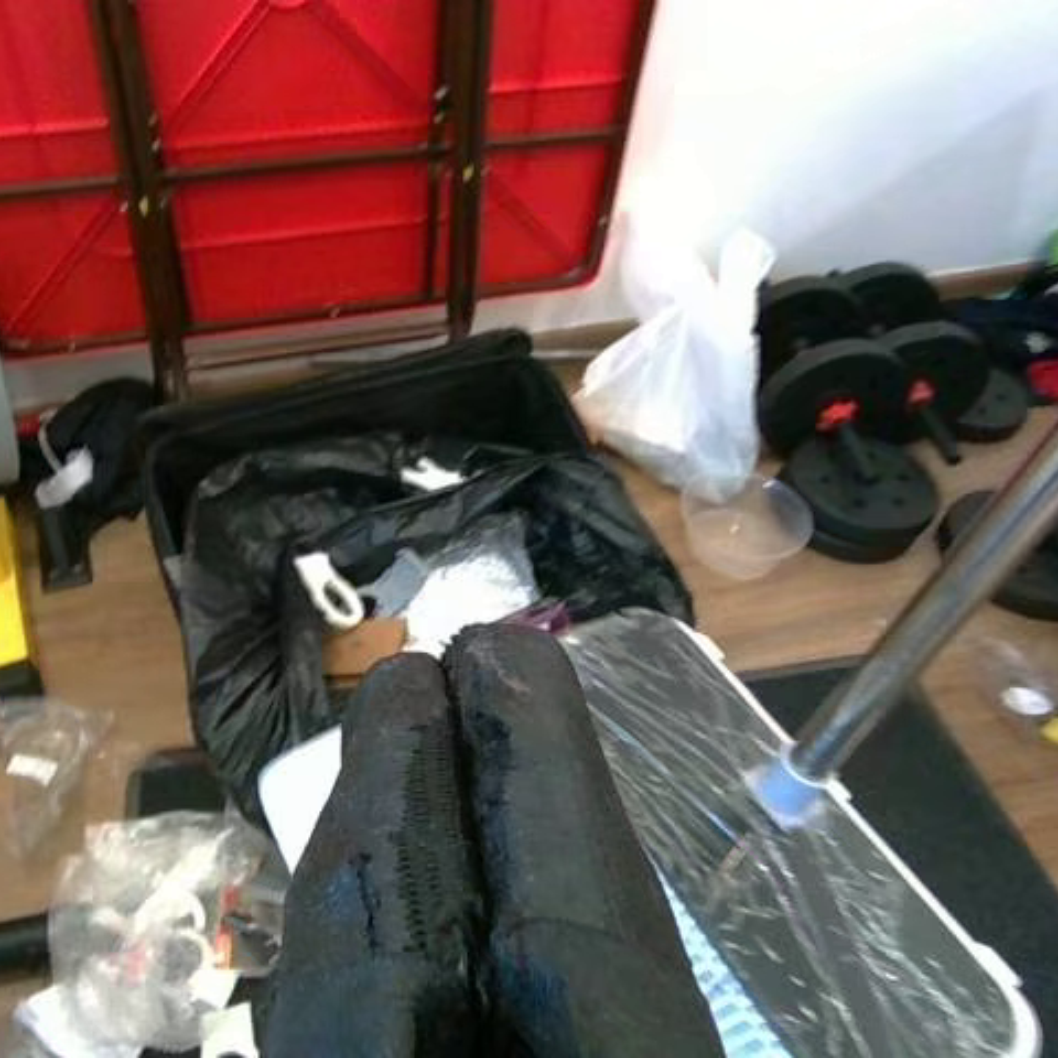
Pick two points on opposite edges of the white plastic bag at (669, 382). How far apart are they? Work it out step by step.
Actual span ~ 32.4 cm
Edges: (662, 478), (681, 243)
Span in pixels = sqrt((681 - 662)**2 + (478 - 243)**2) = 236 px
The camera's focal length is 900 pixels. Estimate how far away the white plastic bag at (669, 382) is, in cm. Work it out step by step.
Depth = focal length * actual span / span in pixels = 900 * 32.4 / 236 = 123.6 cm
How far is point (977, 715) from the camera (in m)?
1.061
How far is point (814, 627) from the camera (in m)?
1.140
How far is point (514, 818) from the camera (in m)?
0.081
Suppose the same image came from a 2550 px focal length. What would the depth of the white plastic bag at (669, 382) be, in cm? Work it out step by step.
Depth = focal length * actual span / span in pixels = 2550 * 32.4 / 236 = 350.1 cm
